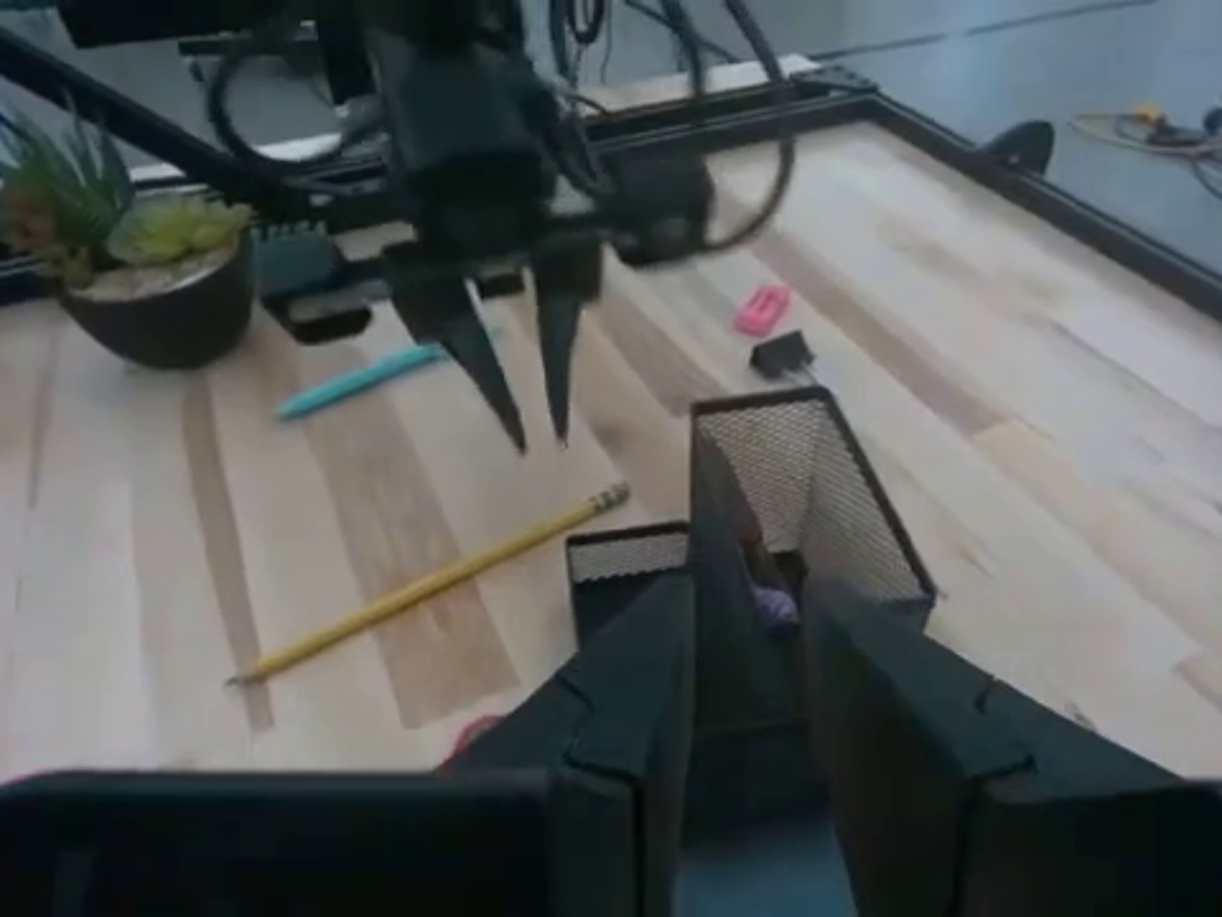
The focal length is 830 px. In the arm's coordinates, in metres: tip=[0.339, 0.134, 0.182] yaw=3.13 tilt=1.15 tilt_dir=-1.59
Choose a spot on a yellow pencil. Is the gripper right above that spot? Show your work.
Yellow pencil: at (421, 589)
Spot straight below the gripper: below the picture
Error right in the picture ≈ -0.115 m
Error up in the picture ≈ 0.153 m
Picture right, in the arm's axes = (cos(yaw), sin(yaw)) = (cos(3.13), sin(3.13)) = (-1.000, 0.012)
Picture up, in the arm's axes = (-sin(yaw), cos(yaw)) = (-0.012, -1.000)
Move = error right × picture right + error up × picture up = -0.115 × (-1.000, 0.012) + 0.153 × (-0.012, -1.000) = (0.113, -0.154) m
New position = tip + move = (0.339, 0.134) + (0.113, -0.154) = (0.452, -0.020) m
Length of the move = √(0.113² + (-0.154)²) = 0.191 m
Lined up (within 0.02 m)? 0.191 ≥ 0.02, so no
